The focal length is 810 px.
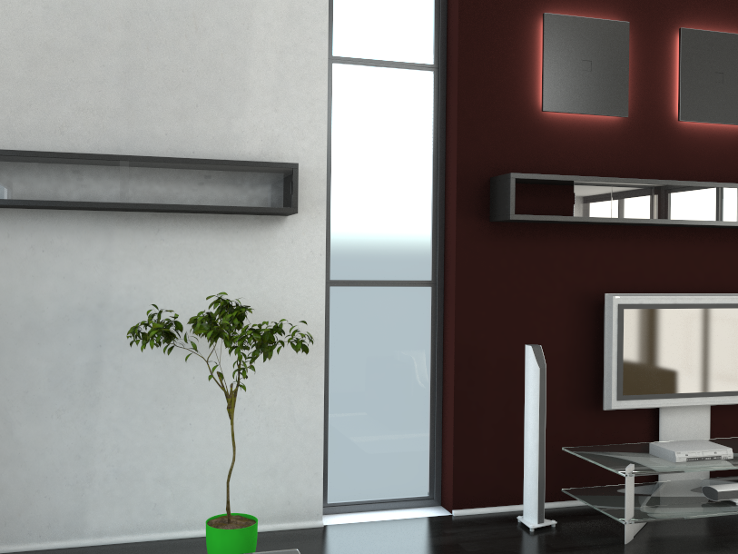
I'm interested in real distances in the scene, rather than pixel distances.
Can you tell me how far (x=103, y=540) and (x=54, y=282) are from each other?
1.56 metres

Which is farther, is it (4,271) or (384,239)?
(384,239)

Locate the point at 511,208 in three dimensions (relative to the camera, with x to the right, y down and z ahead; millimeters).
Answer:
(920, -443, 5206)

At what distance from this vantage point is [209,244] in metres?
4.95

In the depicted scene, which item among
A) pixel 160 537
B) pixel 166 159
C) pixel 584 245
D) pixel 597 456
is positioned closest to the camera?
pixel 166 159

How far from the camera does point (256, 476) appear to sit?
16.6ft

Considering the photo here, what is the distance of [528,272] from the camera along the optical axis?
559cm

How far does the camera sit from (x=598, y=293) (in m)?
5.76

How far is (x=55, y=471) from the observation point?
4.72 meters

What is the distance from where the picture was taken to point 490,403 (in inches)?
218

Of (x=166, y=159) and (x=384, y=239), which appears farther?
(x=384, y=239)

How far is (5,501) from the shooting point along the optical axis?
183 inches

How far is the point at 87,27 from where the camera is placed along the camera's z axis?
4713 millimetres

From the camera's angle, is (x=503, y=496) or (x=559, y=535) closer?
(x=559, y=535)

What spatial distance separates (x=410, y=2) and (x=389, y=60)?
1.44 ft

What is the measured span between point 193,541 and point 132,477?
21.0 inches

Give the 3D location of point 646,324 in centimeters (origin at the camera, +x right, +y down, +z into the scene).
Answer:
(194, 33, 565)

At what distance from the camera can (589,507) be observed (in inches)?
224

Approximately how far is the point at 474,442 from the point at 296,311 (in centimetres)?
153

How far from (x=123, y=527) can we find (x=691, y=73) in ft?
16.3

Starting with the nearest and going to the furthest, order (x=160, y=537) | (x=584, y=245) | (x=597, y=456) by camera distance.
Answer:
1. (x=160, y=537)
2. (x=597, y=456)
3. (x=584, y=245)

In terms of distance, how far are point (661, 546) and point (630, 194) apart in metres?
2.25

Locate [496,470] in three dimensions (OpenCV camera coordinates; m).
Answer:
(0.87, 1.33, 5.55)
